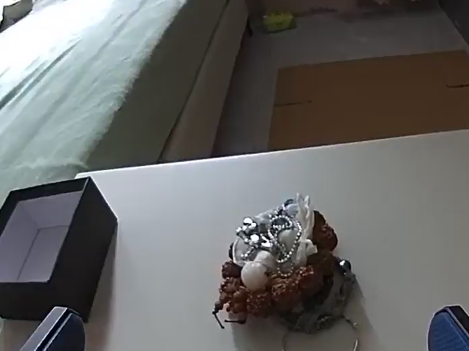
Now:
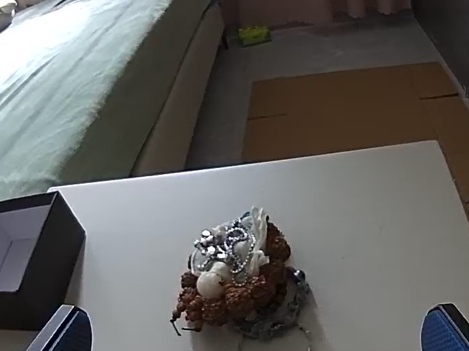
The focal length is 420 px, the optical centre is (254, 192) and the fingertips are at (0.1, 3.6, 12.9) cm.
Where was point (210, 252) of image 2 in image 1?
[253, 241]
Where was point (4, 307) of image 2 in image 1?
[32, 298]
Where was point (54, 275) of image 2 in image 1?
[86, 264]
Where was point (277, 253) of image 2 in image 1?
[325, 242]
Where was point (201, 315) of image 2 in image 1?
[246, 307]
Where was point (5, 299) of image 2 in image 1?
[34, 290]
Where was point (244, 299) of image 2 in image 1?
[291, 291]
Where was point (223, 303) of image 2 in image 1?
[269, 294]
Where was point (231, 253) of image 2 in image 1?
[276, 242]
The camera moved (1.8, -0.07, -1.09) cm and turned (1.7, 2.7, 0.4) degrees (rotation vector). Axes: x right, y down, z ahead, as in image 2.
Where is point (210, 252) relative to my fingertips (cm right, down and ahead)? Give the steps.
Same point in image 1: (253, 241)
Lens distortion: small
Without the rotation = (253, 241) rotated by (-1.7, -2.7, -0.4) degrees = (234, 254)
Disparity in x = 234 − 210 = 24 px
Pixels from centre = 234 − 254 = -20 px
Depth = (focal length × move right − pixels from centre × move ahead) / disparity = (420 × 1.8 − (-20) × (-1.09)) / 24 = (756 − 21.8) / 24 = 734.2 / 24 = 30.6 cm
Right of the camera = (x − centre x) × depth / focal length = (210 − 254) × 30.6 / 420 = -3.2 cm
Down from the camera = (y − centre y) × depth / focal length = (252 − 192) × 30.6 / 420 = 4.4 cm
From the fingertips = (right, down, depth) − fingertips = (-3.2, 4.4, 30.6) − (0.1, 3.6, 12.9) = (-3.3, 0.8, 17.7) cm
If I closed now, would that point be between the fingertips? no
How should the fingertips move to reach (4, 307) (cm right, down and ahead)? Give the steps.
Same point in image 1: (32, 298)
Lens distortion: too large to triangulate
Estimated depth ≈ 29.2 cm
Right of the camera ≈ -20.6 cm
Down from the camera ≈ 9.5 cm
From the fingertips = (right, down, depth) − fingertips = (-20.6, 9.5, 29.2) − (0.1, 3.6, 12.9) = (-20.7, 5.9, 16.3) cm
If I closed now, would that point be between the fingertips? no
